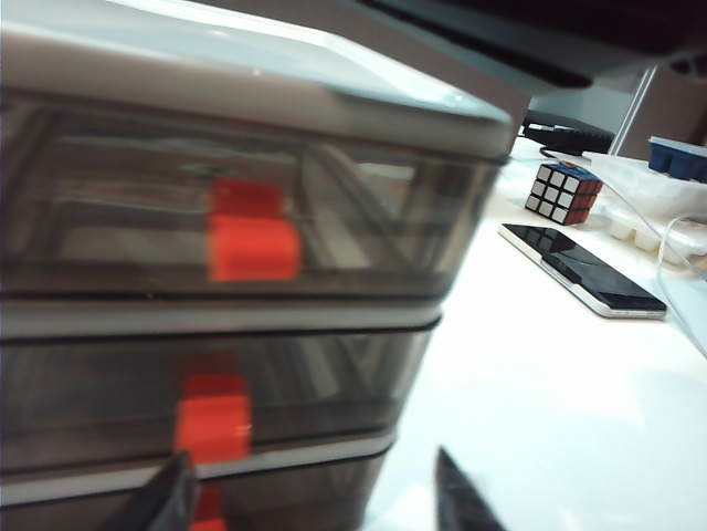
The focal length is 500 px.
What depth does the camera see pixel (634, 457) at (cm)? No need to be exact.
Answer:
26 cm
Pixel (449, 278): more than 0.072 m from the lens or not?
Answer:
yep
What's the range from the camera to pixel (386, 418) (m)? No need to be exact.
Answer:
0.15 m
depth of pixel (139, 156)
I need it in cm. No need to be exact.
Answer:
9 cm
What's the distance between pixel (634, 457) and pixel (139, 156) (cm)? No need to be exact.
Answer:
27 cm
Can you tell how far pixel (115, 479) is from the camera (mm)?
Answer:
126 mm
